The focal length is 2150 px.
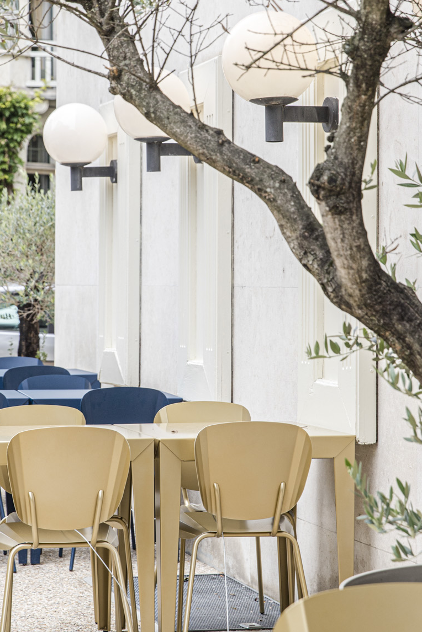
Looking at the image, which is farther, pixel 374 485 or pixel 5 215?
pixel 5 215

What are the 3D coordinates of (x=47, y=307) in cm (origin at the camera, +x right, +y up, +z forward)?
(-177, 9, 2332)

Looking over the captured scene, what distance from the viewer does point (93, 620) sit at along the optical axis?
9.67m

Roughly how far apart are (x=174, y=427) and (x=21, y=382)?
19.4 feet

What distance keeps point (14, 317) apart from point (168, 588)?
16222mm

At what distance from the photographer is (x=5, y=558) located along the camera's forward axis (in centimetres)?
1218

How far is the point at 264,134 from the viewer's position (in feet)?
36.7

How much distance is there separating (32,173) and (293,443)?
1324 inches

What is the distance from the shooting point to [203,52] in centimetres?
1288

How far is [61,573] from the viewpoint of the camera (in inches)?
457

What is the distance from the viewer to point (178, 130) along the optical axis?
5.55 metres

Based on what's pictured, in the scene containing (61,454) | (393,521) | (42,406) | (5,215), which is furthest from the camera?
(5,215)

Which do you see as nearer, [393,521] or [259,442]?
[393,521]

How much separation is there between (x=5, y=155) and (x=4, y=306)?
54.6 ft

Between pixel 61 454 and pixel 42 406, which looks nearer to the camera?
pixel 61 454

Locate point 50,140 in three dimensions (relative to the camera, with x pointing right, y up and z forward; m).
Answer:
(-1.05, 1.14, 14.02)

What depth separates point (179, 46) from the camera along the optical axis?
45.1 feet

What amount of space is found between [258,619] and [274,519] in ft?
4.58

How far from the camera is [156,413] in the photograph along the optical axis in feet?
37.5

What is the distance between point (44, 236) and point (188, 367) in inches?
409

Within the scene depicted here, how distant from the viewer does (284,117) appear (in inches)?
356

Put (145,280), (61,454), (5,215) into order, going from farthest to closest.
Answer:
(5,215)
(145,280)
(61,454)

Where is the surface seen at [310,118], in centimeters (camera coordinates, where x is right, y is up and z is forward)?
(43, 85, 925)
